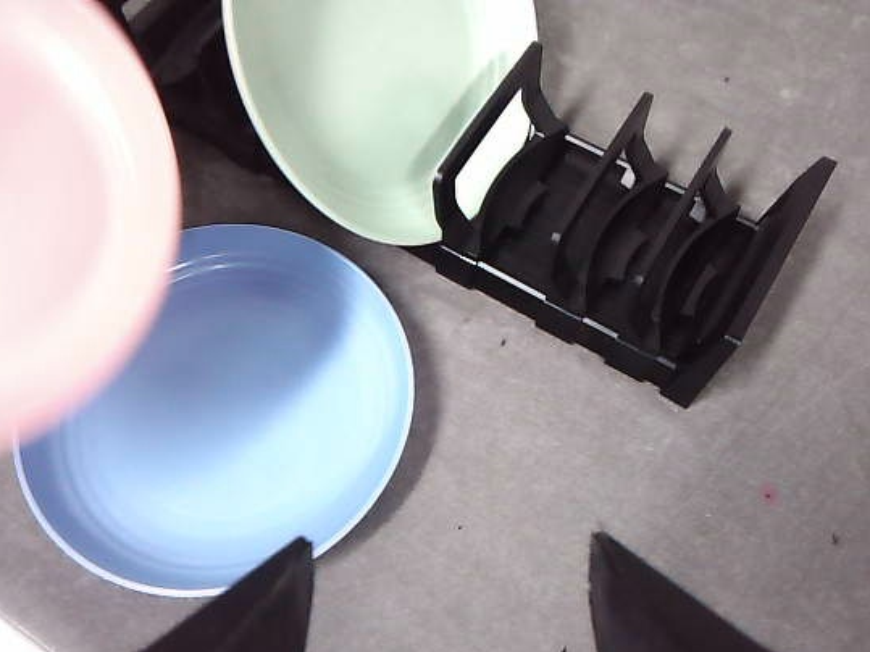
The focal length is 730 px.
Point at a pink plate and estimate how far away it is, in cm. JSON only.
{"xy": [23, 226], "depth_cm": 27.9}
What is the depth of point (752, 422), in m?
0.388
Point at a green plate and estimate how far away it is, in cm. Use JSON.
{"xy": [372, 105], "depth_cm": 38.8}
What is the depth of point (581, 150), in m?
0.435
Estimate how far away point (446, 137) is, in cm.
41.8
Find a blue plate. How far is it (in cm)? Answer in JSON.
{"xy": [226, 420], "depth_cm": 38.4}
